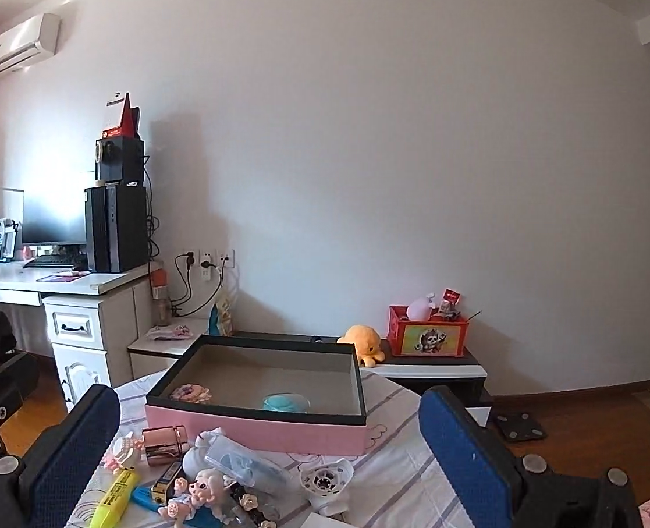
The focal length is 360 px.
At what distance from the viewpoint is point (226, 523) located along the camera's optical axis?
0.829ft

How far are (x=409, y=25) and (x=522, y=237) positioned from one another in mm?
1166

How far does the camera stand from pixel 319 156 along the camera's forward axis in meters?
1.548

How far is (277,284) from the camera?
1.616 metres

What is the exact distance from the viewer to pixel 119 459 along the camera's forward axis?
295mm

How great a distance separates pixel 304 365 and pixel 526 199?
151.2cm

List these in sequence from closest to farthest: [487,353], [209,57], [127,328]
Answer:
1. [127,328]
2. [209,57]
3. [487,353]

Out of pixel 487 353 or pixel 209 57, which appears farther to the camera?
pixel 487 353

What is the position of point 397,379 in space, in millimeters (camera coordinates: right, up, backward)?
(279, -422, -1274)

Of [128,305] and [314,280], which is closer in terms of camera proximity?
[128,305]

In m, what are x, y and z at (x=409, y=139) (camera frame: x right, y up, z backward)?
(0.397, 0.565, -1.540)

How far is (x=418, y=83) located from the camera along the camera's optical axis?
1508mm

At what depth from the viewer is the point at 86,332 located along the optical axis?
3.591ft

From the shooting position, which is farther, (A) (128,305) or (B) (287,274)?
(B) (287,274)

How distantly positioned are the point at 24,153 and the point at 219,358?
2.019 meters

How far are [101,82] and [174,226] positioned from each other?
952 mm

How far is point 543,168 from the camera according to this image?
155.2 centimetres

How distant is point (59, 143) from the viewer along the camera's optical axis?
1512 millimetres

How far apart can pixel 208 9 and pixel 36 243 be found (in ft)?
5.022

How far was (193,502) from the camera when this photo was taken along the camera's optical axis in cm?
24.9

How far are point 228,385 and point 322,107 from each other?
4.412 feet

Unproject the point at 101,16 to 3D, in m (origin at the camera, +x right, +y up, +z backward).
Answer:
(-1.210, 1.500, -1.416)

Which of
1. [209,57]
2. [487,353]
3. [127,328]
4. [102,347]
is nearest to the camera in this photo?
[102,347]
